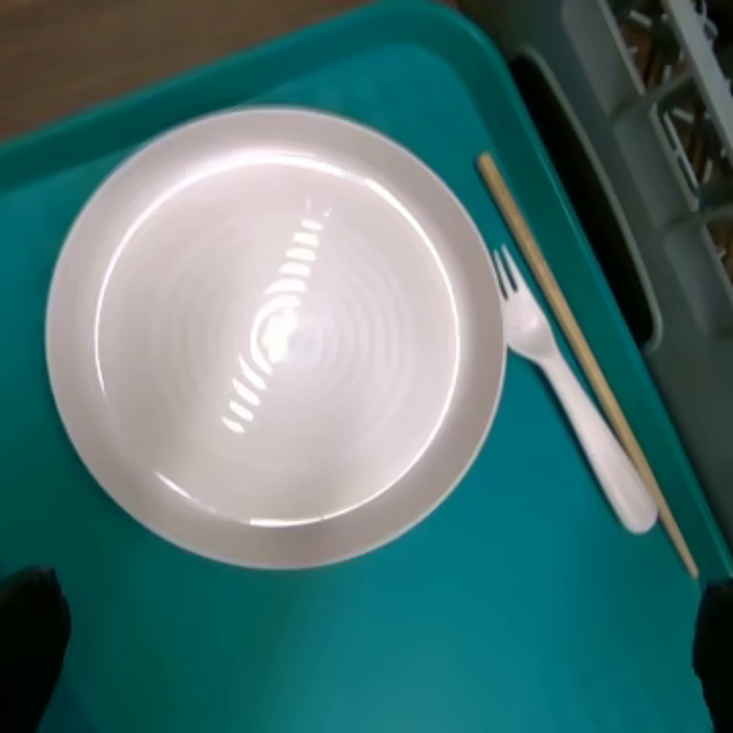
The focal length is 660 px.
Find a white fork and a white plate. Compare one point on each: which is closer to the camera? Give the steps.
White fork: pixel (532, 343), depth ≈ 31.3 cm
White plate: pixel (273, 322), depth ≈ 28.2 cm
Compare the depths: 28.2 < 31.3
Answer: white plate
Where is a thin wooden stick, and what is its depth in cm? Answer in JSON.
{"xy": [487, 163], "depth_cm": 31.1}
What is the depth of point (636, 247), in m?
0.300
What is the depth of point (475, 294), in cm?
29.8
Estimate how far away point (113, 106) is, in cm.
25.8
